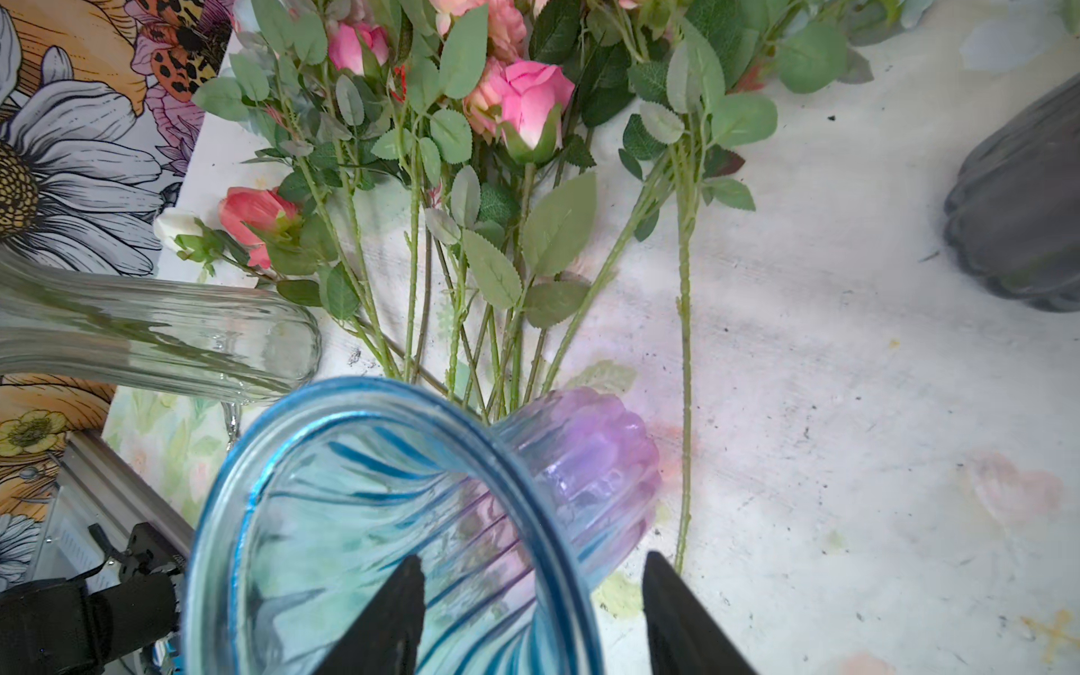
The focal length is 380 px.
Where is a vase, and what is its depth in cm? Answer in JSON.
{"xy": [204, 341], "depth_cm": 29.8}
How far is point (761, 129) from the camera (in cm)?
20.7
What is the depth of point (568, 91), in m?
0.267
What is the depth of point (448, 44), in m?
0.263
